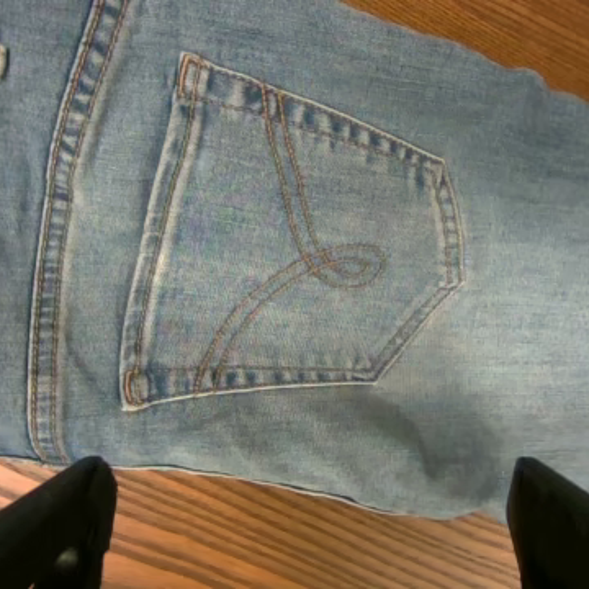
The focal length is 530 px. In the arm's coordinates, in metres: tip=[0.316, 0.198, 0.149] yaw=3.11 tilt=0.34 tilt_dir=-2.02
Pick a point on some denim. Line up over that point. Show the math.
Denim: pixel (228, 238)
Where the gripper would land: (263, 318)
Offset right in the image ~ -0.016 m
Offset up in the image ~ 0.037 m
Image right, in the arm's axes = (cos(yaw), sin(yaw)) = (cos(3.11), sin(3.11)) = (-1.000, 0.032)
Image up, in the arm's axes = (-sin(yaw), cos(yaw)) = (-0.032, -1.000)
Move = offset right * image right + offset up * image up = -0.016 * (-1.000, 0.032) + 0.037 * (-0.032, -1.000) = (0.015, -0.038) m
Goal = tip + move = (0.316, 0.198) + (0.015, -0.038) = (0.331, 0.160) m
Length of the move = sqrt(0.015**2 + (-0.038)**2) = 0.041 m
Lined up to begin with (within 0.02 m)? 0.041 >= 0.02, so no
